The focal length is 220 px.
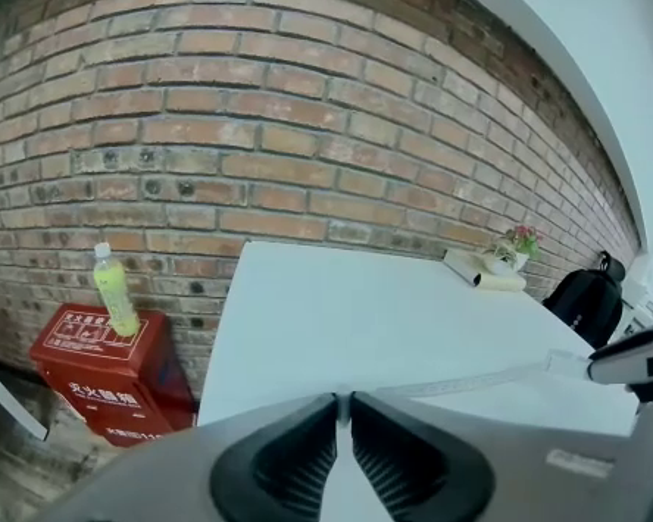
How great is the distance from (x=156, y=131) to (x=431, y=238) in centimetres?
67.9

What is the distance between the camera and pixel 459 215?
556 mm

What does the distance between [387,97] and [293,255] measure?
1.253ft

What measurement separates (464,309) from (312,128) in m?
0.459

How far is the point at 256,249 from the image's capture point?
0.443 m

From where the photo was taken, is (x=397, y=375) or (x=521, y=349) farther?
(x=521, y=349)

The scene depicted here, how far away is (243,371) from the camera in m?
0.189

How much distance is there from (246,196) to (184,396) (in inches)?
25.67

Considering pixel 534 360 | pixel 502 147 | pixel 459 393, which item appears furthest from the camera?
pixel 502 147

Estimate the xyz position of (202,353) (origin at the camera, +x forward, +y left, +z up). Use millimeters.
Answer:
(586, 379, -271)

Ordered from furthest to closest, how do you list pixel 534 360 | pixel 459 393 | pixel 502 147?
pixel 502 147 → pixel 534 360 → pixel 459 393

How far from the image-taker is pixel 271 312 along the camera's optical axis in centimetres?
27.6

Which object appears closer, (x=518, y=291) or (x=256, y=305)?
(x=256, y=305)

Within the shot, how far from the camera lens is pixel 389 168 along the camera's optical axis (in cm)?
47.1

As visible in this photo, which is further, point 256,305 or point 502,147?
point 502,147

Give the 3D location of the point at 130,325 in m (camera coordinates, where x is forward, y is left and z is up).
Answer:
(0.396, 0.445, -0.133)

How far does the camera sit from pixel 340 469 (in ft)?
0.428

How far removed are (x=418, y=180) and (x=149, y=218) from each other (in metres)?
0.608

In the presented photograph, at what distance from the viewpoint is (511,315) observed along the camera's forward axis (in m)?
0.389

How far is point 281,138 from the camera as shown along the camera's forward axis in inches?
16.08

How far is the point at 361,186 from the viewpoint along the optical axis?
18.81 inches

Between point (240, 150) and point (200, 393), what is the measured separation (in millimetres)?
790

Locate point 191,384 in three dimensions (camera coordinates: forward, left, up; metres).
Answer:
(0.635, 0.475, -0.417)
